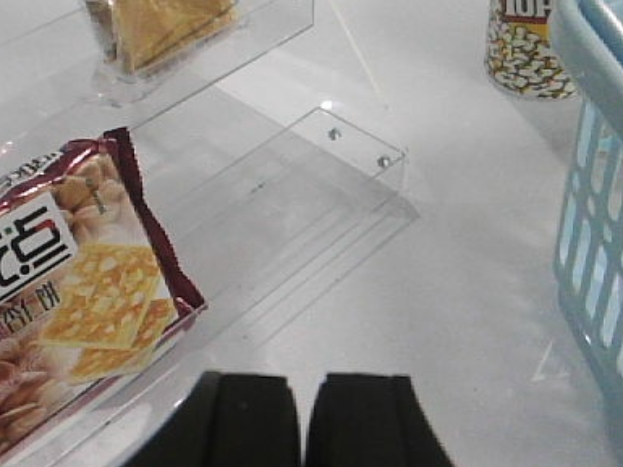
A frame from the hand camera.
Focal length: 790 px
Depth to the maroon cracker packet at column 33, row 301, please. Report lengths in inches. 14.3 in.
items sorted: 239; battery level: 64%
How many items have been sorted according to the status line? According to the status line, 239 items have been sorted.
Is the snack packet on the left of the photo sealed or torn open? The visible part of the snack packet appears to be sealed.
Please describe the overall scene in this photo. A packaged snack rests in a clear plastic holder on the left side of a pale surface, with another packaged item in a clear holder behind it. Part of a perforated basket is visible on the right, near a patterned container at the top. The dark tips of a gripper appear at the bottom edge.
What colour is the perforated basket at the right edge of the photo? The basket is light blue.
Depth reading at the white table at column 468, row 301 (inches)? 18.6 in.
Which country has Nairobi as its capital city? Nairobi is the capital city of Kenya.
